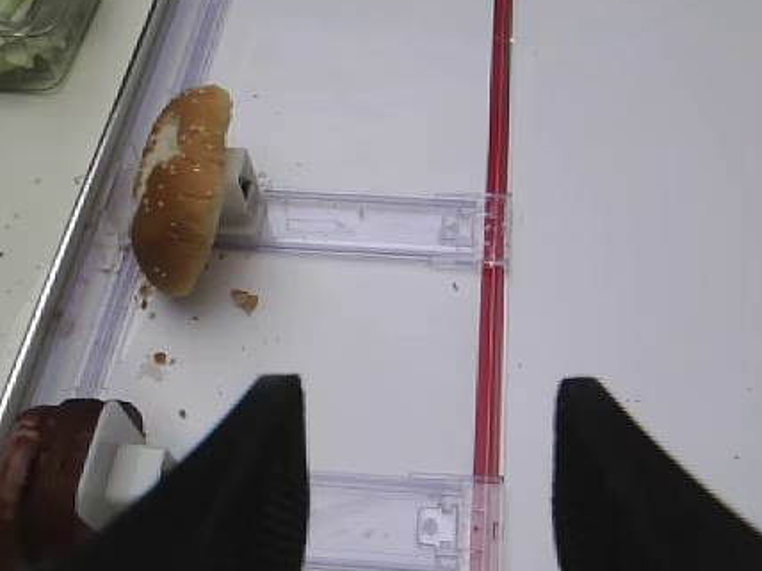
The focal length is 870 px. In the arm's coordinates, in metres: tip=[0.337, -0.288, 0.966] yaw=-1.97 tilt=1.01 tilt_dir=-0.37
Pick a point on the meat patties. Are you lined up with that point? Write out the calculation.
Meat patties: pixel (38, 490)
Going straight down, the gripper lands: below the image
Gap right in the image ≈ -0.133 m
Gap up in the image ≈ 0.047 m
Image right, in the arm's axes = (cos(yaw), sin(yaw)) = (cos(-1.97), sin(-1.97)) = (-0.389, -0.921)
Image up, in the arm's axes = (-sin(yaw), cos(yaw)) = (0.921, -0.389)
Move = gap right · image right + gap up · image up = -0.133 · (-0.389, -0.921) + 0.047 · (0.921, -0.389) = (0.095, 0.104) m
Target = tip + move = (0.337, -0.288) + (0.095, 0.104) = (0.432, -0.184) m
Length of the move = √(0.095² + 0.104²) = 0.141 m
Lined up (within 0.02 m)? 0.141 ≥ 0.02, so no
